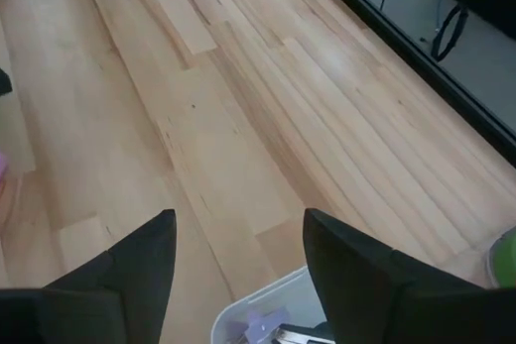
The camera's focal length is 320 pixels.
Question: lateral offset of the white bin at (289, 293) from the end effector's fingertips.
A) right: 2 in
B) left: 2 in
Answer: A

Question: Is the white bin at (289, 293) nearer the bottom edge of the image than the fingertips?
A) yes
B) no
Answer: A

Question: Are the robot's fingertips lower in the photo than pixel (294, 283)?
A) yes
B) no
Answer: B

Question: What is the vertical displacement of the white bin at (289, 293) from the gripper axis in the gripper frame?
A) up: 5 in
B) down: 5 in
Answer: B

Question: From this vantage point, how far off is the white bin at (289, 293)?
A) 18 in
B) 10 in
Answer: B

